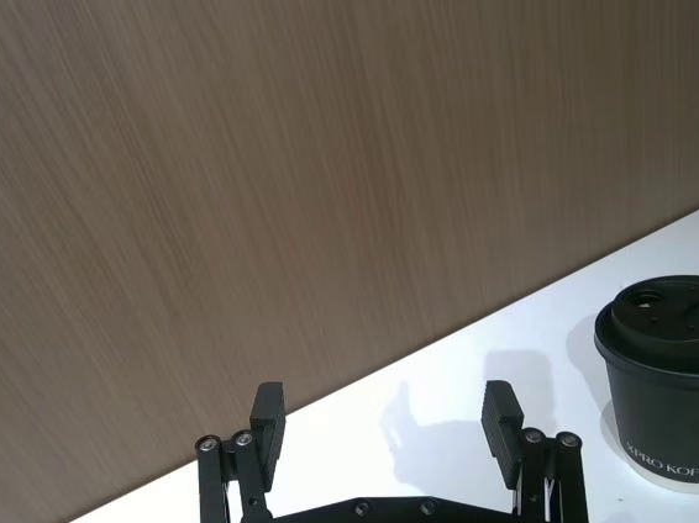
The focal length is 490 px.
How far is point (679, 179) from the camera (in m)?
0.561
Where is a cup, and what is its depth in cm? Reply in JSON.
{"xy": [679, 338], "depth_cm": 23.0}
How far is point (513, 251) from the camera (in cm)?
49.0
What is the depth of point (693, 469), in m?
0.261
